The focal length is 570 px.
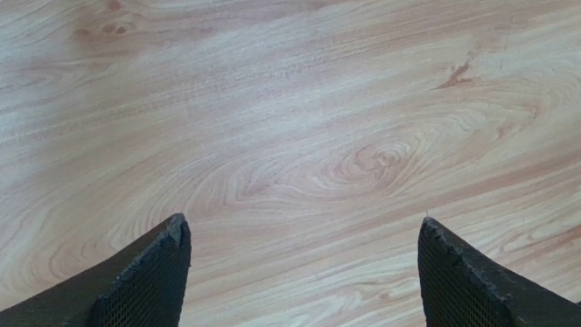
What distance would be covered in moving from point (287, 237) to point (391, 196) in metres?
0.069

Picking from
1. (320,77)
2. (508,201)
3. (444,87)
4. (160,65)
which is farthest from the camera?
(508,201)

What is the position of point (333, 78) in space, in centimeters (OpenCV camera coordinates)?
(2.4, -4.6, 30.8)

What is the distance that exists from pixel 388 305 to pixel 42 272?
20.8 centimetres

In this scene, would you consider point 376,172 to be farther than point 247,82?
Yes

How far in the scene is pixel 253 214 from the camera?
31.4 cm

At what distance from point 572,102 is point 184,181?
0.855ft

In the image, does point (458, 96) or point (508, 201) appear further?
point (508, 201)

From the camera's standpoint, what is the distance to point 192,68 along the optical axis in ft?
0.918

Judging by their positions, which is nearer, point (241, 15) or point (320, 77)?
point (241, 15)

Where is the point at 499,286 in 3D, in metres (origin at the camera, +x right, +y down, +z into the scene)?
(0.036, 0.021, 0.098)

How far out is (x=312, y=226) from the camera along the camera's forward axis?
0.330 meters

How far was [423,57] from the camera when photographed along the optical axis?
1.062 ft

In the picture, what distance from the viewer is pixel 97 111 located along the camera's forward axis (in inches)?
10.63

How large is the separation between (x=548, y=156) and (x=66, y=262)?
12.05 inches

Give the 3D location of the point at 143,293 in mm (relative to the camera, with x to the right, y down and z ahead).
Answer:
(-27, 24, 107)

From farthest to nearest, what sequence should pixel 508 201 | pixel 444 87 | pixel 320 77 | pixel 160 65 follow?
pixel 508 201 → pixel 444 87 → pixel 320 77 → pixel 160 65

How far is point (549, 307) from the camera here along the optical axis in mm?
89

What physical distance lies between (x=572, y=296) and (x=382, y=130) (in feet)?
0.748

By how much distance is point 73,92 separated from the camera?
26.4cm

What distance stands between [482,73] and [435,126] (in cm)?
4.4

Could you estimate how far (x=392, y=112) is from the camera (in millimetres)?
326

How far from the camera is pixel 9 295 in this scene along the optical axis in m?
0.280
